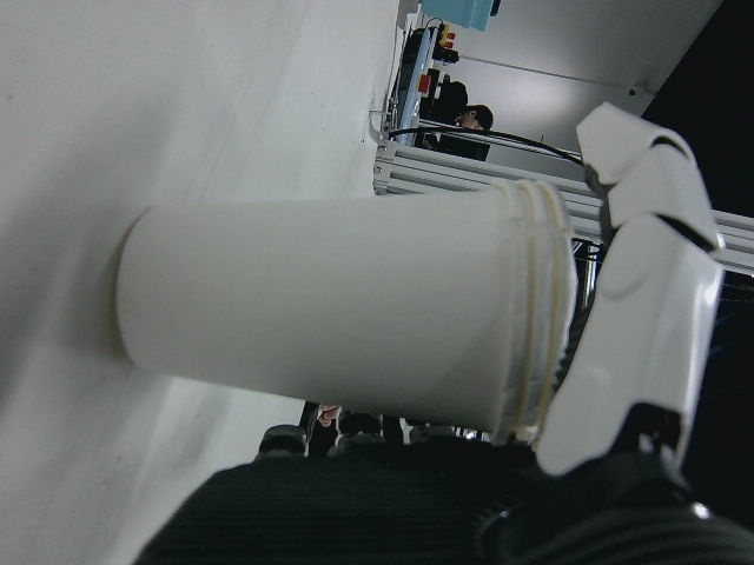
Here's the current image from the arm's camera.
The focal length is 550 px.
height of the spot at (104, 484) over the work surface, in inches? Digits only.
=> 0.0
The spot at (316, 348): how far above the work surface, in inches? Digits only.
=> 2.5
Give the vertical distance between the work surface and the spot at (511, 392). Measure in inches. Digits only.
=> 4.3
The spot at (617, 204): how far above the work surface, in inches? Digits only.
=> 4.6
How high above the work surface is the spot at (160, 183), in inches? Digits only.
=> 0.0
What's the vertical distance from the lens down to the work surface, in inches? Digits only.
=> 3.3
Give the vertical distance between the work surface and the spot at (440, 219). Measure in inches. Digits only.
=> 3.4
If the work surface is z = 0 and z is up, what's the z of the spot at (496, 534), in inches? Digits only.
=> 4.1
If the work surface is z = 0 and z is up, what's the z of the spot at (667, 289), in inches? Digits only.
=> 4.8
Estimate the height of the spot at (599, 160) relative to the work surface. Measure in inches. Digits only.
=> 4.5
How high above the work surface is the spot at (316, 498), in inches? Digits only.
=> 3.0
